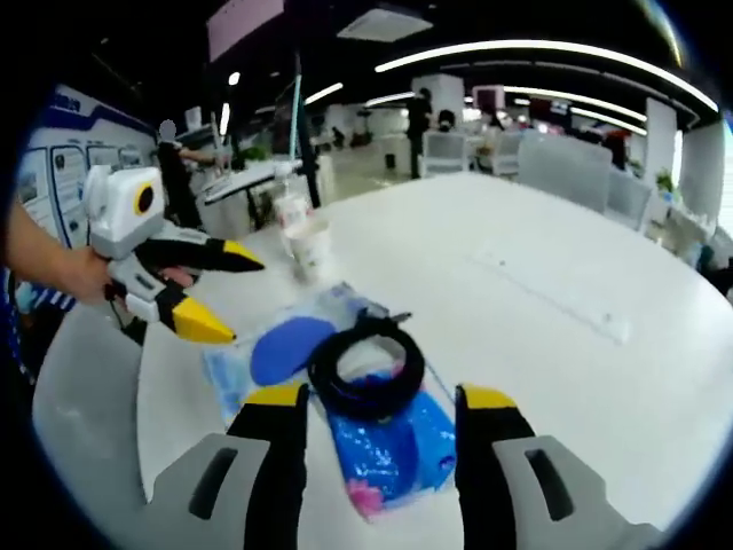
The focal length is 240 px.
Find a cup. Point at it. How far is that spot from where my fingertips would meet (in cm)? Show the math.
Where the fingertips would meet: at (397, 378), depth ≈ 12.8 cm
Cup: at (309, 237), depth ≈ 31.6 cm
Forward = object depth - fingertip depth = 31.6 - 12.8 = 18.8 cm
Right of the fingertips ≈ -10.2 cm
Down from the fingertips ≈ -11.1 cm
Straight-line distance = √(forward² + right² + down²) = √(18.8² + (-10.2)² + (-11.1)²) = 24.1 cm
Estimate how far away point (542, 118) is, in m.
2.01
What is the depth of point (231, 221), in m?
1.55
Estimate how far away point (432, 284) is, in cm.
33.2
